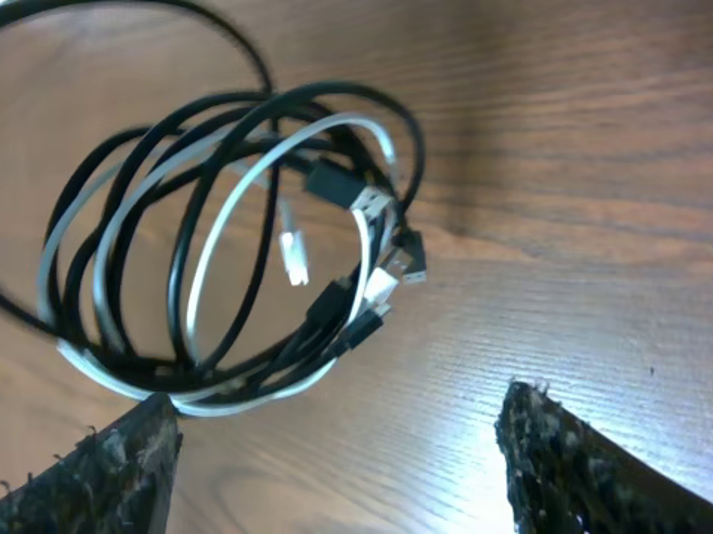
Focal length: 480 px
> How far is point (x=345, y=356) from me, looking through this camera?
33.7 centimeters
> Tell me the distance between the camera and point (x=620, y=374).
24.2 centimeters
> How far is point (x=482, y=278) from me, looking through this camera?
28.0 centimeters
> Give the depth of point (x=602, y=291) relative to the camera.
24.6 centimeters
> does the camera sit more than 20 centimeters from point (x=294, y=494)
(yes/no)
Yes
> Order point (x=250, y=85) and point (x=410, y=330) by distance to the camera: which is closest?
Point (x=410, y=330)
> What's the distance between point (x=345, y=356) and point (x=482, y=278)?
11.3 centimeters
